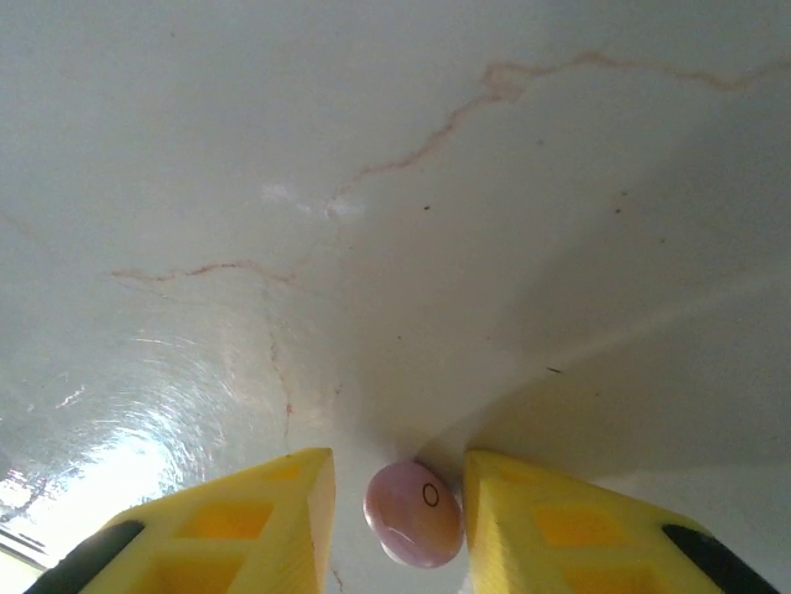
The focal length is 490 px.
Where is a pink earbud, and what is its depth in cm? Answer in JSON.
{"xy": [414, 514], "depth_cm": 8.8}
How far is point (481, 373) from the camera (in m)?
0.076
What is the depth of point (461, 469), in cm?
9.3
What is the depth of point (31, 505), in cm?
22.1
